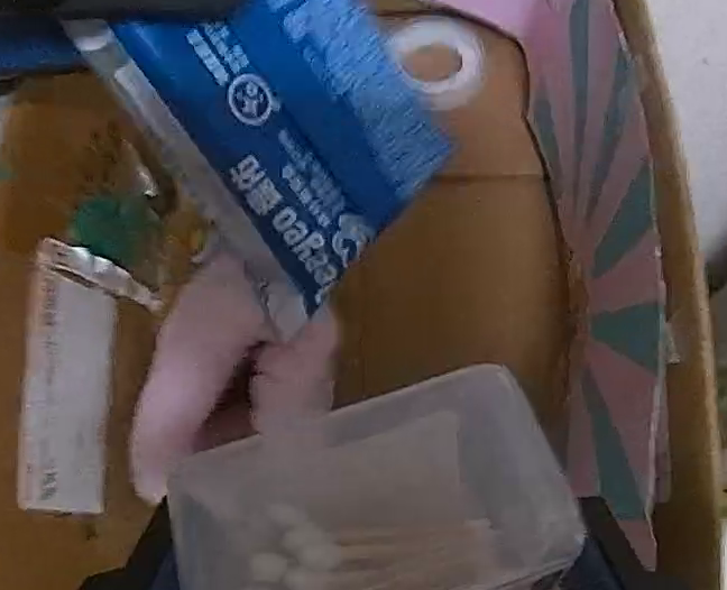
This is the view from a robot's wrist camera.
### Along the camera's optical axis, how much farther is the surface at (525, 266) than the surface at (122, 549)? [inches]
2.1

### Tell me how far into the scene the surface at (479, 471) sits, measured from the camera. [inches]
3.7

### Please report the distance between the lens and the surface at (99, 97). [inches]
7.9

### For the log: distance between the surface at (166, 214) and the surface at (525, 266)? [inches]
4.8

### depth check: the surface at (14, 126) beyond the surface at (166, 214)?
Nope

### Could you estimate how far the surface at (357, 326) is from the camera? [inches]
9.2

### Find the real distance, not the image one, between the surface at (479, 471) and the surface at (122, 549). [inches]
5.1

